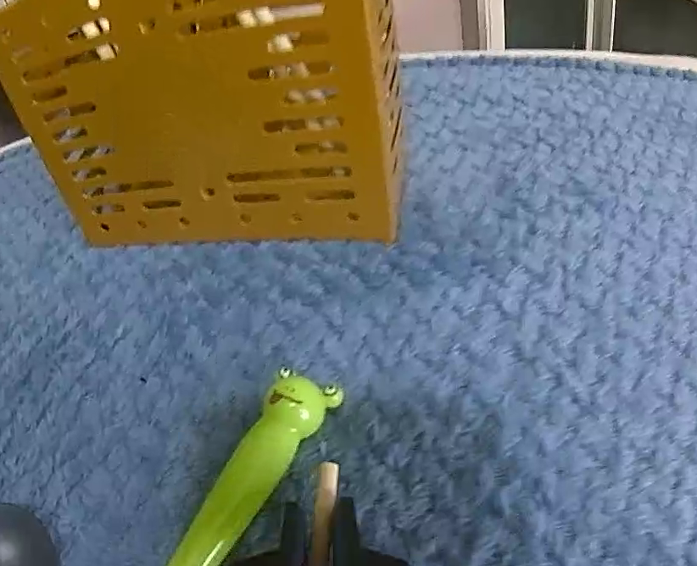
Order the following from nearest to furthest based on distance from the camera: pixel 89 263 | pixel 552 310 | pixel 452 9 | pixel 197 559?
pixel 197 559 < pixel 552 310 < pixel 89 263 < pixel 452 9

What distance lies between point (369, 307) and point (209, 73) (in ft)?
0.330

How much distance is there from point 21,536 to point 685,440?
0.211 m

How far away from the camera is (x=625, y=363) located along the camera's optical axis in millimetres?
156

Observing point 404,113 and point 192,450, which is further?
point 404,113

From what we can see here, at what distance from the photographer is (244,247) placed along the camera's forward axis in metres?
0.220

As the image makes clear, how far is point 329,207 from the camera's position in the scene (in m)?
0.204

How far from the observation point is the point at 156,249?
0.230 metres

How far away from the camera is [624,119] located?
267mm

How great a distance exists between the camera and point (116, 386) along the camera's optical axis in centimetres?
17.5

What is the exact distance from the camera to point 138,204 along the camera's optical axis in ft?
0.713

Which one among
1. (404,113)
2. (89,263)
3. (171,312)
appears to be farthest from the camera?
(404,113)

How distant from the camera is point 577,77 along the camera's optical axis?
1.014ft

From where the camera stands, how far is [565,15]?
1.075m

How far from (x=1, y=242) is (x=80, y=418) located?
167mm

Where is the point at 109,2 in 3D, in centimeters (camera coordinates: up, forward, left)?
(10.1, 14.8, 7.8)

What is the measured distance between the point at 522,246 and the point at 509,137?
0.283 feet

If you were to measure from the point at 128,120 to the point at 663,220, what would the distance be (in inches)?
8.96

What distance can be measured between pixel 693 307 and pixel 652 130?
0.464 feet

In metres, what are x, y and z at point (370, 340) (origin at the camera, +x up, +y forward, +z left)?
(-0.019, 0.175, -0.008)

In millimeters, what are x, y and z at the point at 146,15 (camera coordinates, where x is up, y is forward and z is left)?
(94, 151, 65)

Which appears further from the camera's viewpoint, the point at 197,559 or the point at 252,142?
the point at 252,142

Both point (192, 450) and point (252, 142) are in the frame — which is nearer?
point (192, 450)
